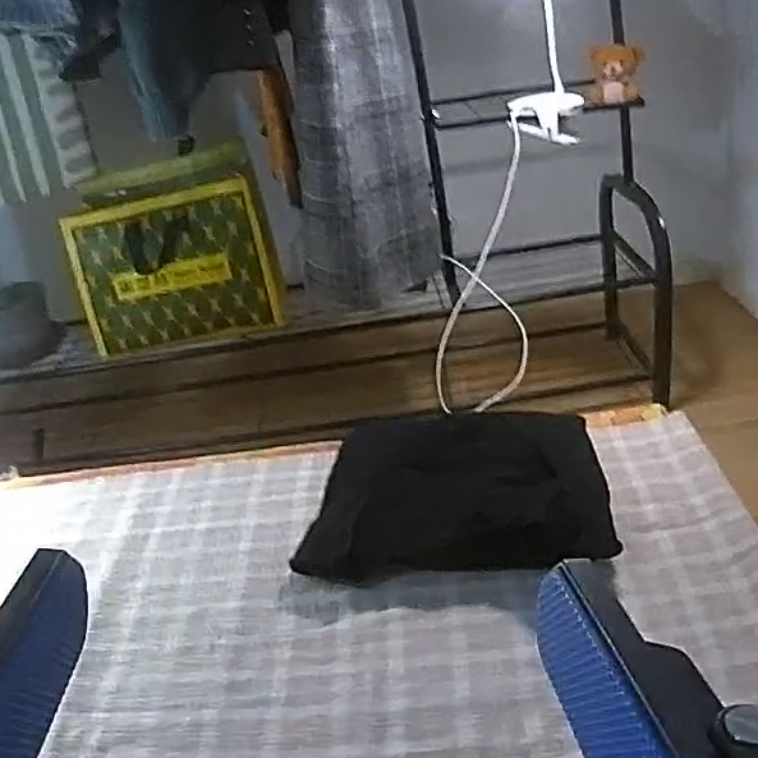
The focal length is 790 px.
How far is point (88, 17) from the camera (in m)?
0.914
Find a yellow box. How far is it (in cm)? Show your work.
Location: (177, 262)
Edge pixels: (74, 284), (268, 231)
Span in the image = sqrt((268 - 74)^2 + (284 - 231)^2) = 201 px
Actual span: about 32.4 cm
Depth = focal length * actual span / span in the image = 790 * 32.4 / 201 = 127.3 cm
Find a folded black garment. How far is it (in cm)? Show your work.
Location: (458, 495)
Edge pixels: (320, 504), (606, 482)
Span in the image = sqrt((606 - 320)^2 + (504 - 482)^2) = 287 px
Actual span: about 23.9 cm
Depth = focal length * actual span / span in the image = 790 * 23.9 / 287 = 65.8 cm
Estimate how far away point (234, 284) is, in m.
1.280
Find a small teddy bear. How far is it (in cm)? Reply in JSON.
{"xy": [616, 73], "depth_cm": 111.9}
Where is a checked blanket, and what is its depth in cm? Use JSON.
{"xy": [298, 754], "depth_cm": 46.4}
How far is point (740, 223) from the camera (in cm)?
142.5
